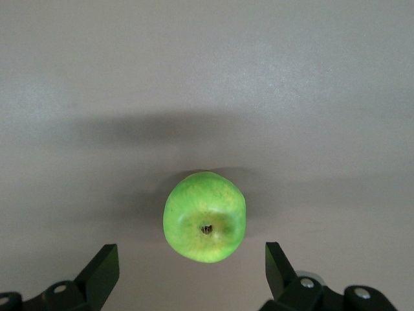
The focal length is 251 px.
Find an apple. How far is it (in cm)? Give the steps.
Location: (205, 215)
Endpoints: (186, 257), (225, 178)
Span in pixels = sqrt((225 - 186)**2 + (257 - 178)**2) = 88 px
Actual span ~ 7.9 cm
Distance = focal length * actual span / span in pixels = 251 * 7.9 / 88 = 22.5 cm
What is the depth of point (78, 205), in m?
0.275
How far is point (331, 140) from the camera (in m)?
0.249
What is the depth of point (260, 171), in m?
0.259
